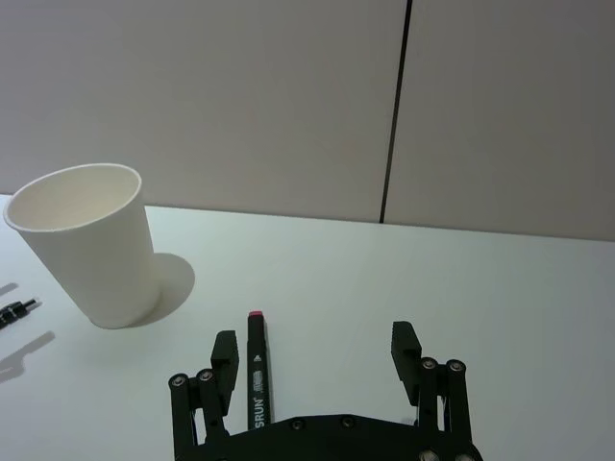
**camera to point [175, 323] distance pls
(1) 48.0 cm (2) 105.7 cm (3) 71.3 cm (4) 32.4 cm**
(4)

**Depth-wise, which is further back, point [531, 366] or point [412, 180]?
(1) point [531, 366] (2) point [412, 180]**
(2)

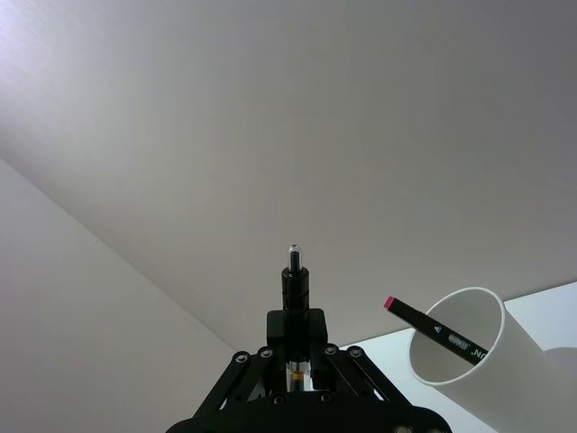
**camera to point [105, 56] distance pls
(1) 45.0 cm (2) 87.1 cm**
(1)

**Depth-wise, which is further back, point [183, 36] or point [131, 276]?
(1) point [131, 276] (2) point [183, 36]**
(1)

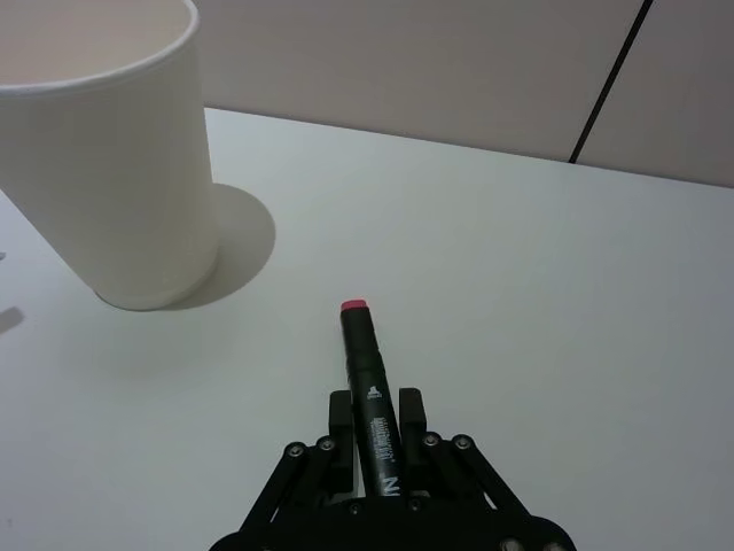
**camera to point [223, 431] distance pls
(1) 26.5 cm (2) 18.3 cm**
(2)

**Depth-wise, which is further back, point [671, 164] or point [643, 396]?
(1) point [671, 164] (2) point [643, 396]**
(1)

